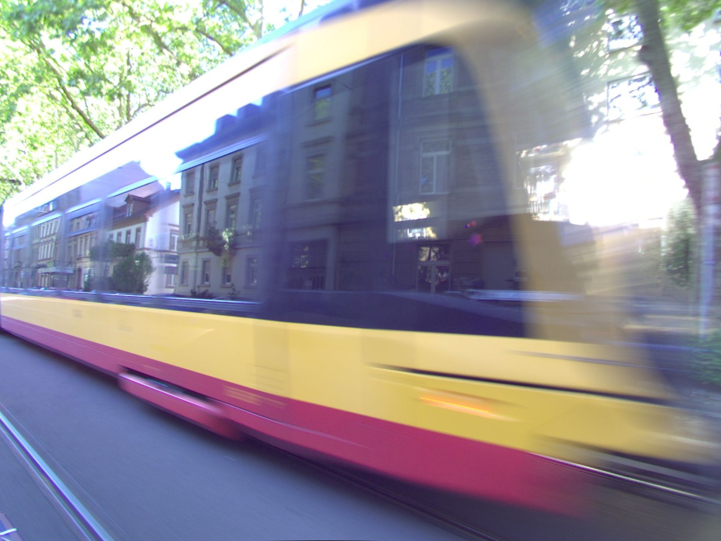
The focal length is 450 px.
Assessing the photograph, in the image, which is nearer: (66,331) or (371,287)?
(371,287)

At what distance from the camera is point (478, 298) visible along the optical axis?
2.17 meters

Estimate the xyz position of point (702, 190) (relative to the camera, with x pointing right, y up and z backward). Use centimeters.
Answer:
(134, 31, -188)

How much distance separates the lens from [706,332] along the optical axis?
5.88 feet

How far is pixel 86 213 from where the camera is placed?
19.1 ft

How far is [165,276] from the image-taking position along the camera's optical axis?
4.39 meters

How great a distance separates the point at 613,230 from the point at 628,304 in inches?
11.4

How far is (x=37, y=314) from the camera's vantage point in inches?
290

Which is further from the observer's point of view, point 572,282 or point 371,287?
point 371,287

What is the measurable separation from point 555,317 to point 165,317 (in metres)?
3.33

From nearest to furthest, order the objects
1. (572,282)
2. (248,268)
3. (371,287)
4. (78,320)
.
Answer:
(572,282)
(371,287)
(78,320)
(248,268)

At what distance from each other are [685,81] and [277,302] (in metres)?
2.35

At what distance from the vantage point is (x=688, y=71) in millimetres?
1865

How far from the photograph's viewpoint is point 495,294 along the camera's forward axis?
2140 mm

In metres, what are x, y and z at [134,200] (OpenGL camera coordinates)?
(-2.44, 0.73, -4.68)

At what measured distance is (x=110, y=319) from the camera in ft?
16.6

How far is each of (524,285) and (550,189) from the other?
0.44 m

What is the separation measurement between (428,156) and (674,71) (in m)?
1.08

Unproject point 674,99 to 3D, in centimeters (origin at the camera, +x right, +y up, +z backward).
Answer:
(126, 67, -191)

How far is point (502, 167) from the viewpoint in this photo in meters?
2.18

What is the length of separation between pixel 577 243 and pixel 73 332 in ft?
20.9

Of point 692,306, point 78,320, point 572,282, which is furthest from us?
point 78,320

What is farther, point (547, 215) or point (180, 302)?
point (180, 302)
